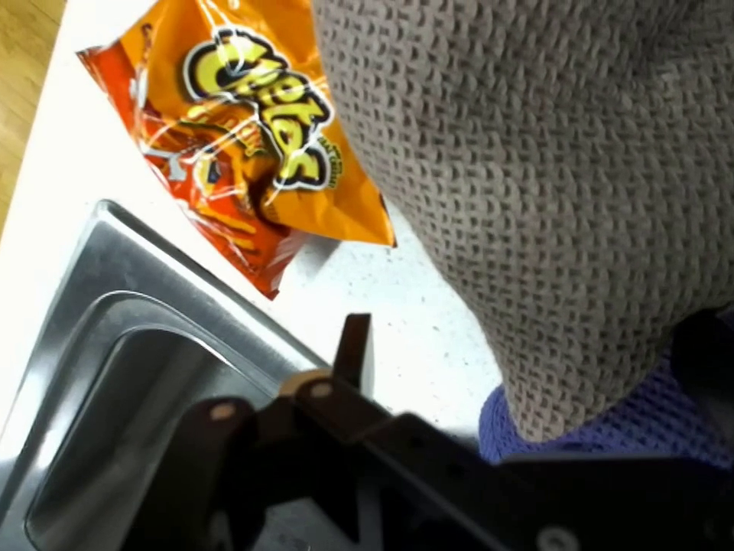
Tell me the distance from the viewpoint to the brown waffle towel seen at <575, 167>. 4.9 in
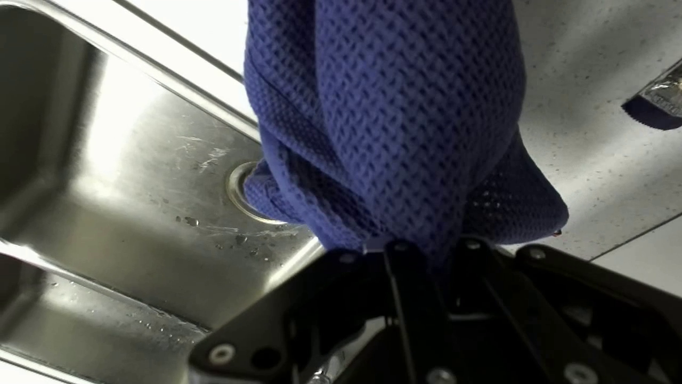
Tell me the distance from the viewpoint to the cloth seen at <415, 106>. 4.9 in
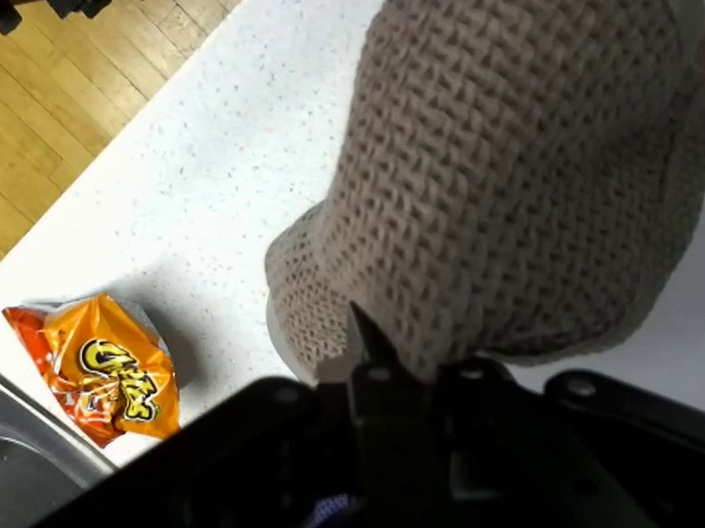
Tell me the distance from the viewpoint to the towel seen at <506, 153>. 5.1 in
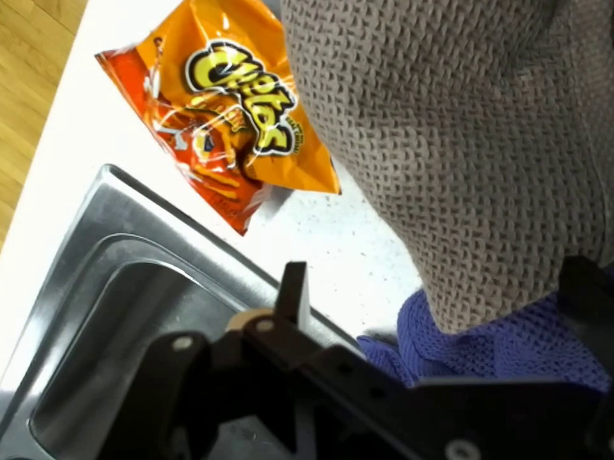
Tell me the distance from the viewpoint to the spot at pixel <442, 362>. 10.4 in
